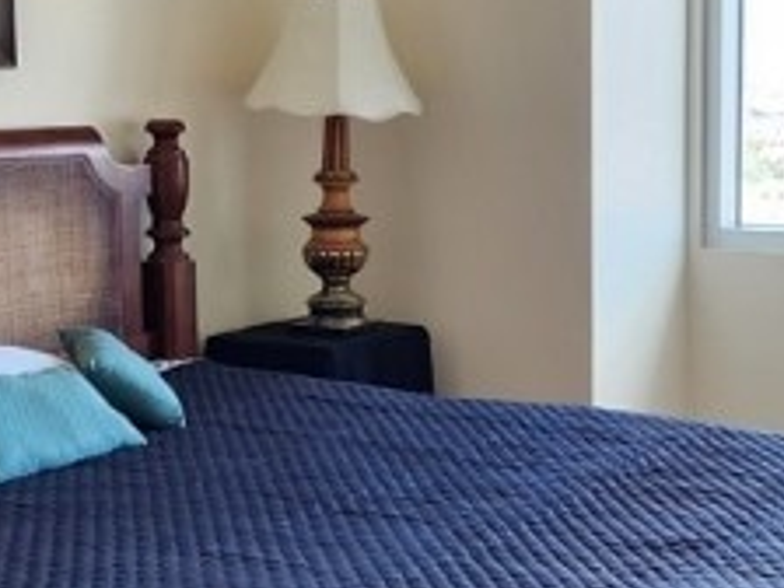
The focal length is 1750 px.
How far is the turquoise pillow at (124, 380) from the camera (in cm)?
346.8
